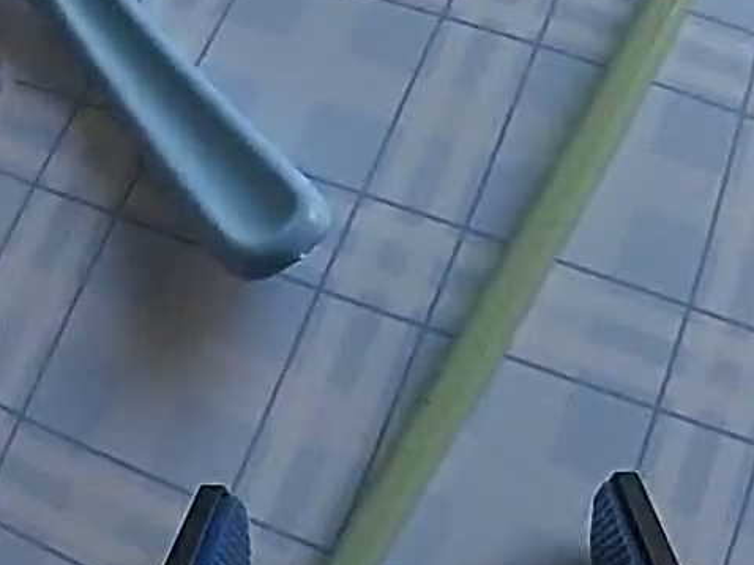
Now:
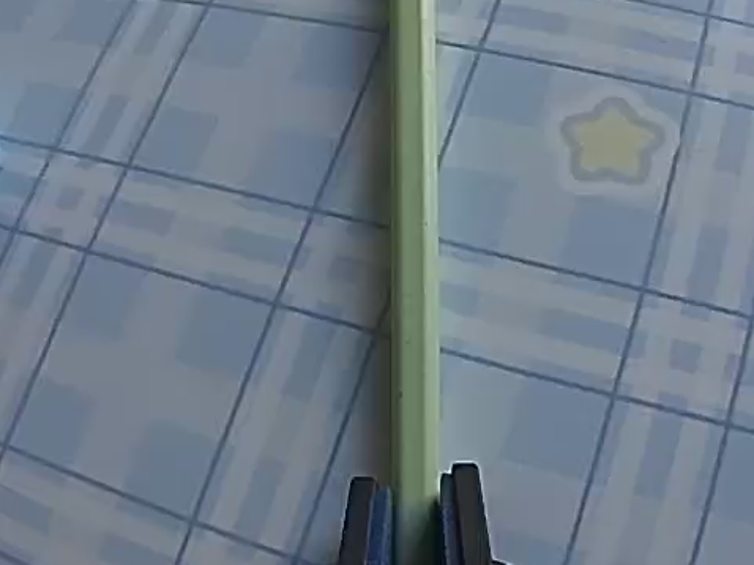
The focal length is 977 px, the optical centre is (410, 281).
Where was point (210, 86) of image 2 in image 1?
[554, 145]
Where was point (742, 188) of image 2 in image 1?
out of view
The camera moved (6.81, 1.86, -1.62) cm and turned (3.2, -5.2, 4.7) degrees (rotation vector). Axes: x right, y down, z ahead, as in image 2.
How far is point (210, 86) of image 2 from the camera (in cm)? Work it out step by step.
Match in image 1: (554, 145)
Lens distortion: small
Corrected for the turn = (554, 145) rotated by (-3.2, 5.2, -4.7) degrees = (635, 183)
Shift in x = 635 - 210 = 425 px
Pixels from centre = 635 - 410 = 225 px
Depth = (focal length * move right - pixels from centre * move ahead) / shift = (977 * 6.81 - 225 * (-1.62)) / 425 = (6653.37 - (-364.5)) / 425 = 7017.87 / 425 = 16.5 cm
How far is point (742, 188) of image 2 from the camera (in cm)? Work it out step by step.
Match in image 1: out of view, so can't triangulate
Estimated depth ~ 13.9 cm
